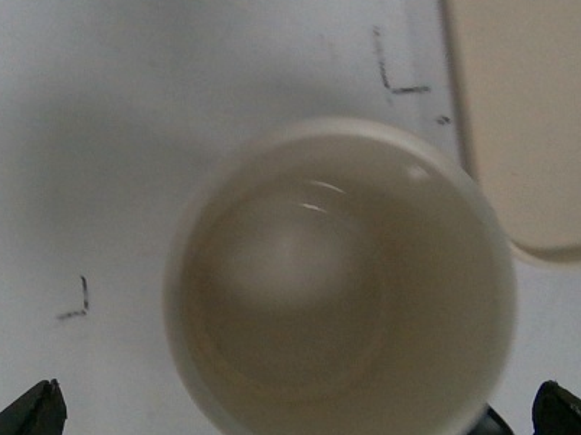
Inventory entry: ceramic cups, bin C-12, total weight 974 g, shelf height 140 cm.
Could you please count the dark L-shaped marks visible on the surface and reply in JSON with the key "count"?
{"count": 2}

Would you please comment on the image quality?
The image is rather dim and soft, with the container looking blurry.

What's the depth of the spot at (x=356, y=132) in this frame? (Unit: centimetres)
16.1 cm or so.

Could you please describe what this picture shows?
A pale, round cup-like container is seen from above on a whitish surface with dark corner marks, with a beige object at the upper right and dark gripper tips at the lower edges.

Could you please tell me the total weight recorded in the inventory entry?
The recorded total weight is 974 g.

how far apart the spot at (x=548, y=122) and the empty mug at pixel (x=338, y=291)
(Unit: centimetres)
Best guess: 12.2 cm.

